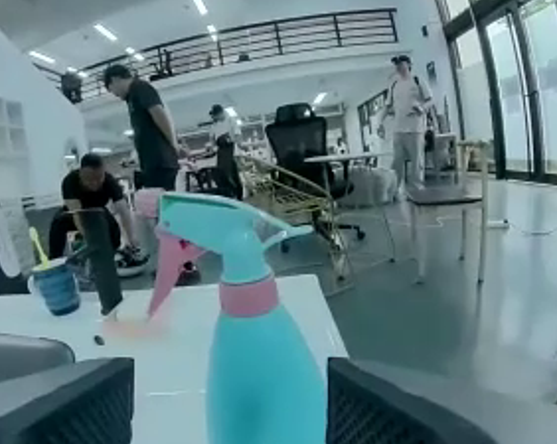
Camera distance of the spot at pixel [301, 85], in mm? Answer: Around 5534 millimetres.
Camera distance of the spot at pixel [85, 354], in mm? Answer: Around 325 millimetres.
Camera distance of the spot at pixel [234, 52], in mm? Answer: Around 5382 millimetres.
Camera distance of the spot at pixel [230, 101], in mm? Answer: Around 5551 millimetres.
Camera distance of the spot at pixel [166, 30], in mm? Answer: Around 5064 millimetres.
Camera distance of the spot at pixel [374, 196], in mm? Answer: Around 3157 millimetres.
